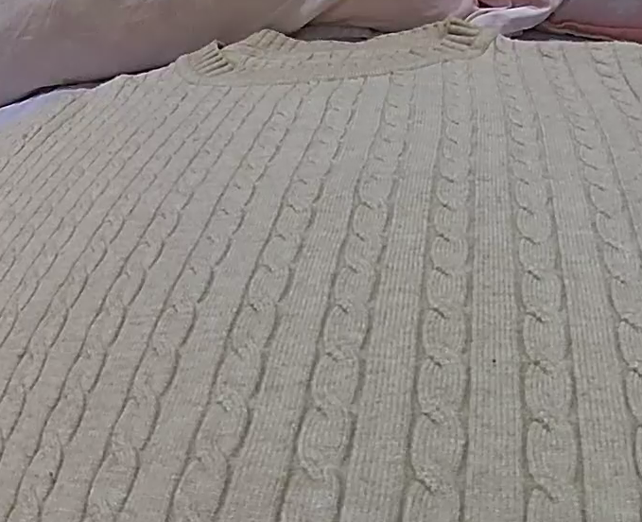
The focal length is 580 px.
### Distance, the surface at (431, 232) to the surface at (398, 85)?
About 13.2 cm

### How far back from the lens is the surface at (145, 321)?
About 17.0 cm

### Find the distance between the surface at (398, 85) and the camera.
About 28.4 cm

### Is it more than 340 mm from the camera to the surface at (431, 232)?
No

